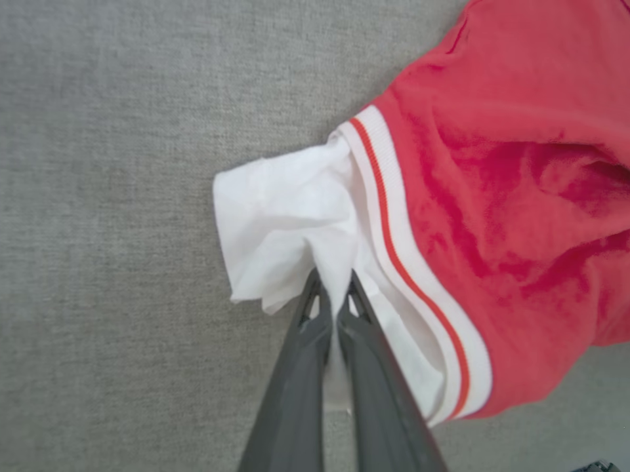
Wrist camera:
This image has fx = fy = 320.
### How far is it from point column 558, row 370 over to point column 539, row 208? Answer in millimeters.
65mm or so.

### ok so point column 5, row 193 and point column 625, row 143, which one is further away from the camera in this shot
Point column 625, row 143 is the more distant one.

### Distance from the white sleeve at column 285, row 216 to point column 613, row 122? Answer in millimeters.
Looks like 161mm.

